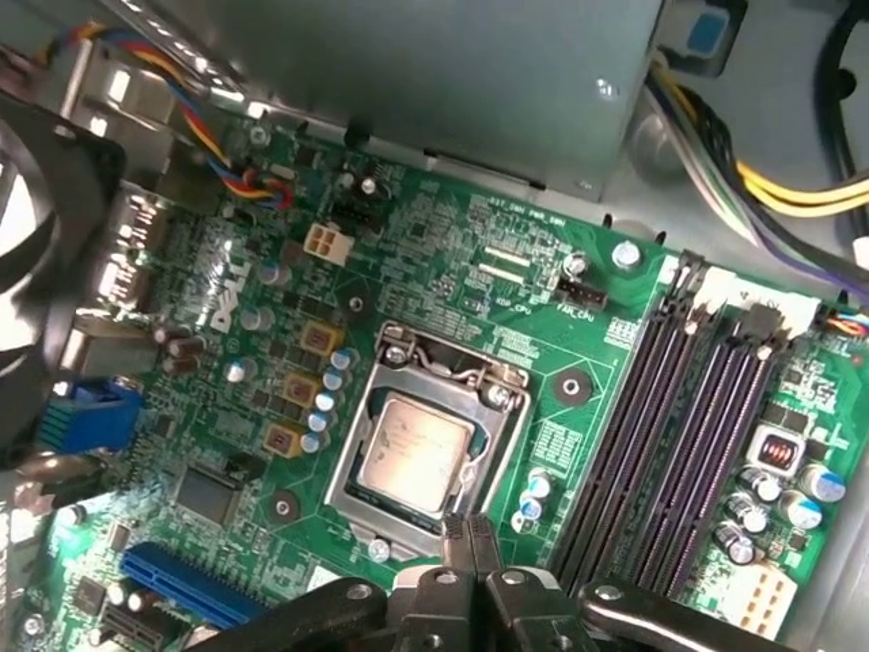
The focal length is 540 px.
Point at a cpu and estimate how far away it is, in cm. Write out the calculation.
Location: (414, 454)
Endpoints: (394, 500), (433, 409)
Size in the image = sqrt((433 - 394)^2 + (500 - 409)^2) = 99 px
Actual size: about 3.3 cm
Distance = focal length * actual size / size in the image = 540 * 3.3 / 99 = 18.0 cm
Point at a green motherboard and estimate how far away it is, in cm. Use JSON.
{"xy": [243, 408], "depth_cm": 19.2}
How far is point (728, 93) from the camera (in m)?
0.167
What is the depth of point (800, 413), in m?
0.154
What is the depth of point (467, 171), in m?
0.182
